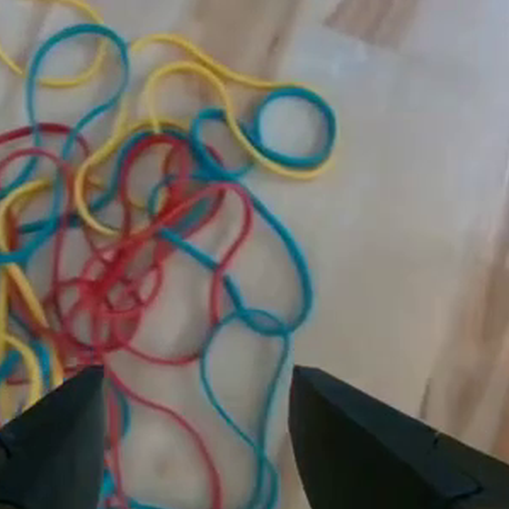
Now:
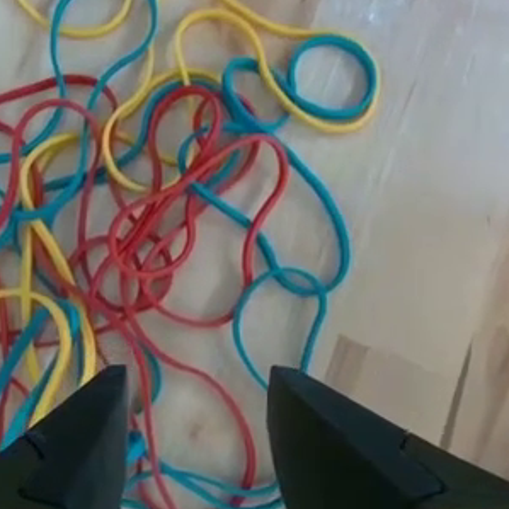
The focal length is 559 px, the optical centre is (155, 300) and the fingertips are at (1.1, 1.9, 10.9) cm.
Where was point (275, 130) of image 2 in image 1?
[241, 177]
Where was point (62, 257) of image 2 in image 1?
[35, 299]
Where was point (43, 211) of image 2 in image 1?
[17, 255]
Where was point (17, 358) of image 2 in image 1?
out of view
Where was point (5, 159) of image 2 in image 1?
out of view
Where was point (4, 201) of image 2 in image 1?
out of view
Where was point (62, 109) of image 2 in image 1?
[36, 157]
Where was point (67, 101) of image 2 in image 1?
[41, 149]
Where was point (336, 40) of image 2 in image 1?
[299, 91]
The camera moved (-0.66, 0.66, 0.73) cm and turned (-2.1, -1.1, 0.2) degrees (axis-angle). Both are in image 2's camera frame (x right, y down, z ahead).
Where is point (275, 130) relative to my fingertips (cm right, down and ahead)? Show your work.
Match in image 1: (241, 177)
Lens distortion: small
With the camera's turn undone = (241, 177) rotated by (2.1, 1.1, -0.2) degrees = (252, 155)
Disparity in y = 155 - 130 = 25 px
Pixels from centre = 155 - 300 = -145 px
Depth = (focal length · move down - pixels from centre · move ahead) / disparity = (559 · 0.66 - (-145) · 0.73) / 25 = (368.94 - (-105.85)) / 25 = 474.79 / 25 = 19.0 cm
Right of the camera = (x - centre x) · depth / focal length = (275 - 155) · 19.0 / 559 = 4.1 cm
Down from the camera = (y - centre y) · depth / focal length = (130 - 300) · 19.0 / 559 = -5.8 cm
From the fingertips = (right, down, depth) - fingertips = (4.1, -5.8, 19.0) - (1.1, 1.9, 10.9) = (3.0, -7.7, 8.1) cm
Between the fingers? no
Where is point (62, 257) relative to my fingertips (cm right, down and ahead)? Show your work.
Match in image 1: (35, 299)
Lens distortion: small
With the camera's turn undone = (35, 299) rotated by (2.1, 1.1, -0.2) degrees = (46, 279)
Disparity in y = 279 - 257 = 22 px
Pixels from centre = 279 - 300 = -21 px
Depth = (focal length · move down - pixels from centre · move ahead) / disparity = (559 · 0.66 - (-21) · 0.73) / 22 = (368.94 - (-15.33)) / 22 = 384.27 / 22 = 17.5 cm
Right of the camera = (x - centre x) · depth / focal length = (62 - 155) · 17.5 / 559 = -2.9 cm
Down from the camera = (y - centre y) · depth / focal length = (257 - 300) · 17.5 / 559 = -1.3 cm
From the fingertips = (right, down, depth) - fingertips = (-2.9, -1.3, 17.5) - (1.1, 1.9, 10.9) = (-4.0, -3.2, 6.6) cm
Between the fingers? no
